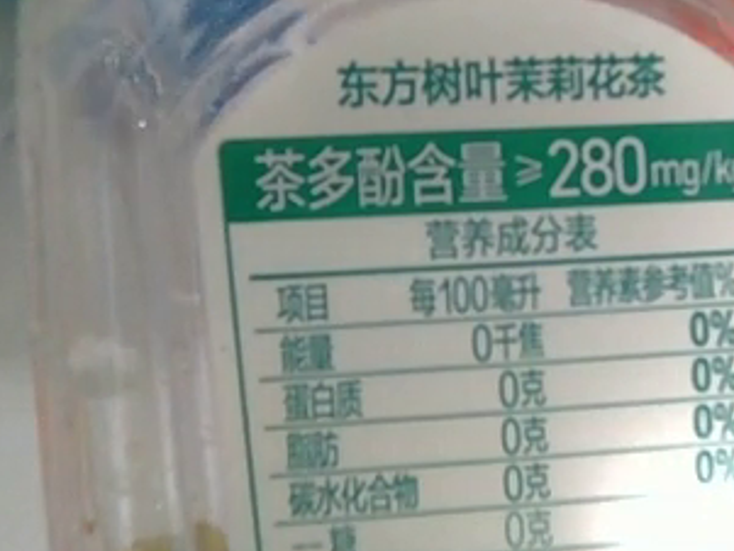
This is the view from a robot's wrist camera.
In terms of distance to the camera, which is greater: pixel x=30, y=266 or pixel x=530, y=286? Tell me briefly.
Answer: pixel x=30, y=266
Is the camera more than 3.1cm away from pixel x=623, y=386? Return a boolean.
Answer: true
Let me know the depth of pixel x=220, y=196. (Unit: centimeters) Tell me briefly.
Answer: I'd estimate 5.2cm.
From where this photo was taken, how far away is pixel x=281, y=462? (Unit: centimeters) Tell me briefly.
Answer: That's 5.2cm.
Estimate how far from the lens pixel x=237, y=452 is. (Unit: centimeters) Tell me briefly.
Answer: That's 5.2cm.
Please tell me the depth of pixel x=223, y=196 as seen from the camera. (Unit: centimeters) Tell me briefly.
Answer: Depth: 5.2cm.
